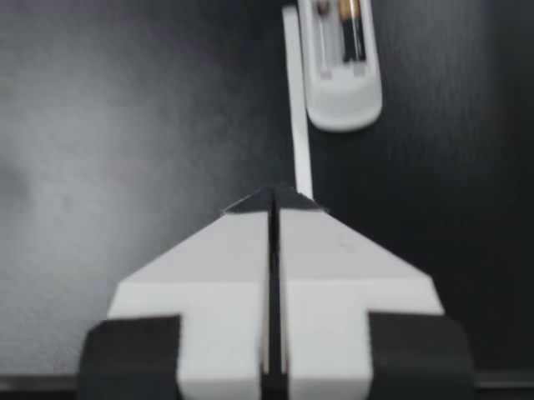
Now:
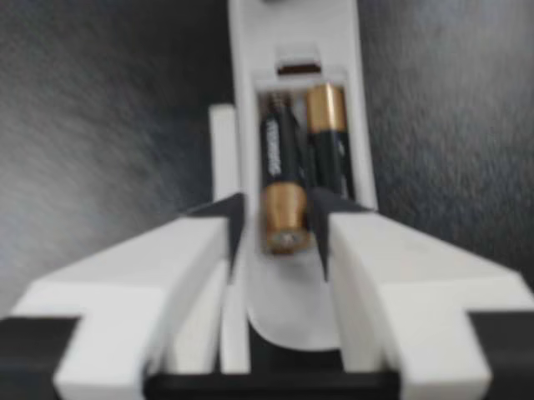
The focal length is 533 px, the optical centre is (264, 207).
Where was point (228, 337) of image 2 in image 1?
[296, 127]
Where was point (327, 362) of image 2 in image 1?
[351, 136]
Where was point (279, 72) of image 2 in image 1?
out of view
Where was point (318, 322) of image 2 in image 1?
[345, 109]
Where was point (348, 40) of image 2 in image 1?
out of view
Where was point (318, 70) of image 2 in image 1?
out of view
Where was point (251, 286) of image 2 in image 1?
[309, 92]
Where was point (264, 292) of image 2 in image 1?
[316, 94]
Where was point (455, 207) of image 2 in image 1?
[422, 50]
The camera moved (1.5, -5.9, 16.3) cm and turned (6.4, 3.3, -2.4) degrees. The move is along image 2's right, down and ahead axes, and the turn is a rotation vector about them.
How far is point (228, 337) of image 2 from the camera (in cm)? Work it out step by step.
In image 1: (296, 127)
Lens distortion: small
With the camera's turn undone = (296, 127) rotated by (-6.4, -3.3, 2.4) degrees = (267, 188)
Parallax in y = 188 − 337 = -149 px
Pixels from centre = 188 − 207 = -19 px
Depth = (focal length × move down − pixels from centre × move ahead) / parallax = (533 × (-5.9) − (-19) × 16.3) / (-149) = (-3144.7 − (-309.7)) / (-149) = -2835 / (-149) = 19.0 cm
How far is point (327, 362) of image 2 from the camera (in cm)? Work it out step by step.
In image 1: (351, 136)
Lens distortion: small
With the camera's turn undone = (351, 136) rotated by (-6.4, -3.3, 2.4) degrees = (321, 199)
Parallax in y = 199 − 362 = -163 px
Pixels from centre = 199 − 207 = -8 px
Depth = (focal length × move down − pixels from centre × move ahead) / parallax = (533 × (-5.9) − (-8) × 16.3) / (-163) = (-3144.7 − (-130.4)) / (-163) = -3014.3 / (-163) = 18.5 cm
